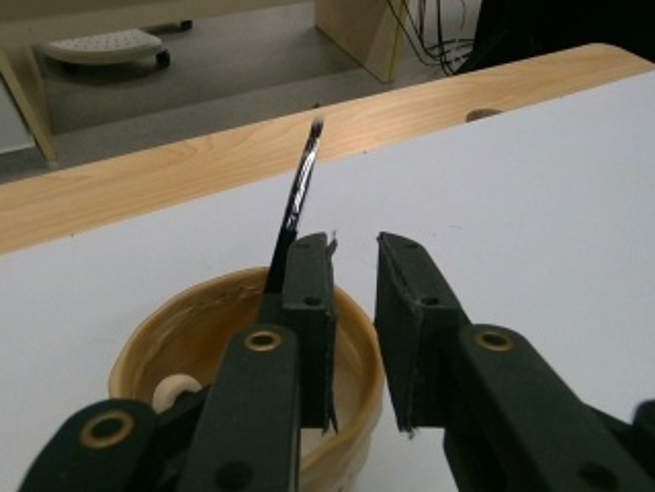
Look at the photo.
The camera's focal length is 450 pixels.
Distance (the cup seen at (181,326), the spot at pixel (535,269)) - 8.0 inches
more distant of the spot at pixel (91,326) / the cup seen at (181,326) - the spot at pixel (91,326)
farthest of the spot at pixel (205,267) and the spot at pixel (639,95) - the spot at pixel (639,95)
the spot at pixel (119,85) → the spot at pixel (205,267) length - 62.1 inches
the spot at pixel (97,214) camera range - 11.6 inches
